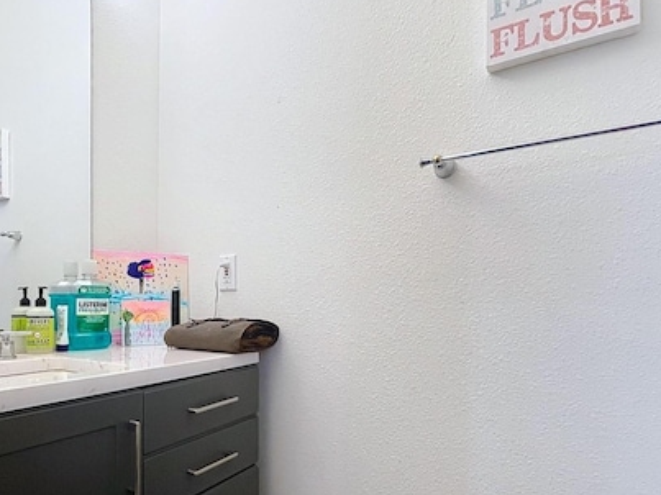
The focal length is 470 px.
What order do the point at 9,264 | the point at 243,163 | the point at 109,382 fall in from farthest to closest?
1. the point at 243,163
2. the point at 9,264
3. the point at 109,382

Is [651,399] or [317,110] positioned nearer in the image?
[651,399]

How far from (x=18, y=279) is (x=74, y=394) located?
675mm

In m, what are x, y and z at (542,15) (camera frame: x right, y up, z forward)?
(0.43, 0.48, 1.08)

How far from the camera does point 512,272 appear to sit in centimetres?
108

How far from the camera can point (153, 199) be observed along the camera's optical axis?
1681 mm

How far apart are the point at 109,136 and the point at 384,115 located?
929 mm

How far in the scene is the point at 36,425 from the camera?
723mm

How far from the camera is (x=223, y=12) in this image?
1.61 metres

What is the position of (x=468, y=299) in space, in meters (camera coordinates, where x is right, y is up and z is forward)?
(0.32, -0.13, 1.12)

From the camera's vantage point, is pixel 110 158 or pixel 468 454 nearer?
pixel 468 454

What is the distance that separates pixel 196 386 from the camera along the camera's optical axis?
1060 mm

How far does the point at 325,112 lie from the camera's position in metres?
1.37

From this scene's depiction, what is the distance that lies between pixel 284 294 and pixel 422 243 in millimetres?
435

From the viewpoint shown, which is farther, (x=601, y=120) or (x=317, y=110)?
(x=317, y=110)

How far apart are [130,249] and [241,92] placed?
0.65 metres

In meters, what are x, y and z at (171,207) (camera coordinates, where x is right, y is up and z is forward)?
(-0.58, 0.14, 1.66)

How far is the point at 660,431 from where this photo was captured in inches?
36.4

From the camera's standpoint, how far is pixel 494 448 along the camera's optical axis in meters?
1.06

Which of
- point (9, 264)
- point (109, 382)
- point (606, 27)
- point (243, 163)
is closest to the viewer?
point (109, 382)

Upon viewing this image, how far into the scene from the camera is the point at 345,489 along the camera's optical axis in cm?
123

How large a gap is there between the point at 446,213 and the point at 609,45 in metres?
0.45

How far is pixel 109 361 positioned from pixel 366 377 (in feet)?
2.16
